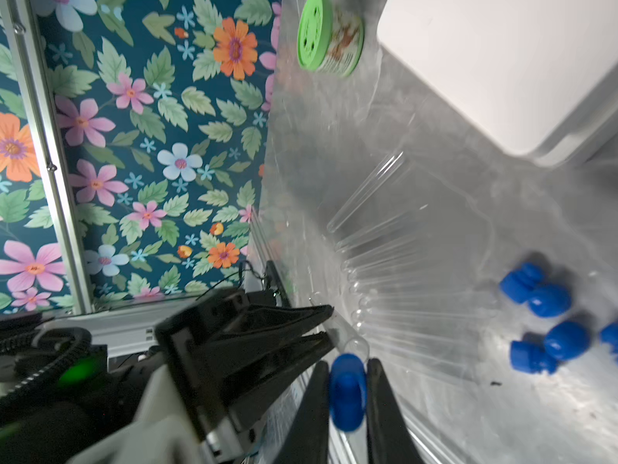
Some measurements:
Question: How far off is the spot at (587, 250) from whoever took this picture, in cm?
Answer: Somewhere near 11.5 centimeters.

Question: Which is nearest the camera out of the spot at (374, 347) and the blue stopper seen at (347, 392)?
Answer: The blue stopper seen at (347, 392), by the look of it.

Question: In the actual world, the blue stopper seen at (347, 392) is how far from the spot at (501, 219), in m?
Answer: Best guess: 0.139 meters.

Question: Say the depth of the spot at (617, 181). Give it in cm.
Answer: About 10.4 centimeters from the camera.

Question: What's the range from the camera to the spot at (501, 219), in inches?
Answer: It's 6.0 inches away.

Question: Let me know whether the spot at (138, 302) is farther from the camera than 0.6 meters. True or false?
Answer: True

